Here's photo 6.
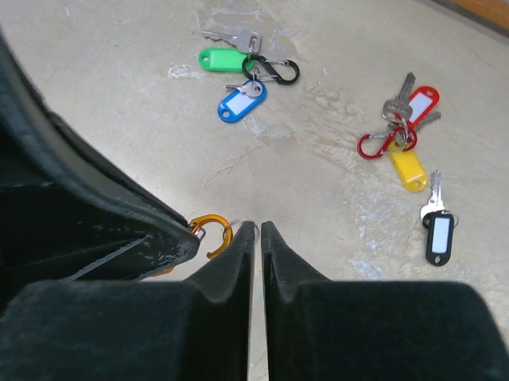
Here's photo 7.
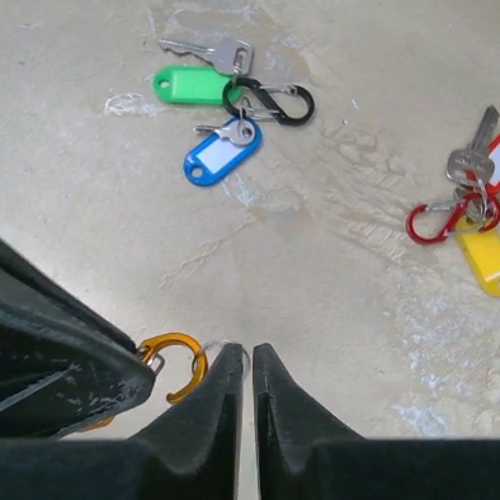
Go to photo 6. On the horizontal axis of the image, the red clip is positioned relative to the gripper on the right.
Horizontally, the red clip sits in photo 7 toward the right.
